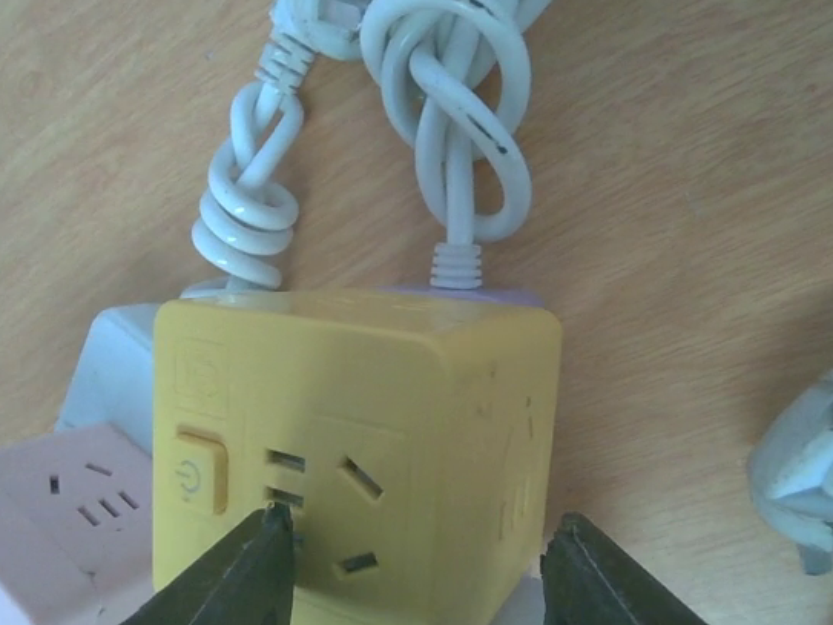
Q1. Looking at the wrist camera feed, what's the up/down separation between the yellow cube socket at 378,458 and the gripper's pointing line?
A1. Up: 1.8 cm.

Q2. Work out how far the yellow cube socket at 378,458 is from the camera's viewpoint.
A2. Roughly 8.7 cm.

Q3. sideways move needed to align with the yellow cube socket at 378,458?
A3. Left: 0.6 cm.

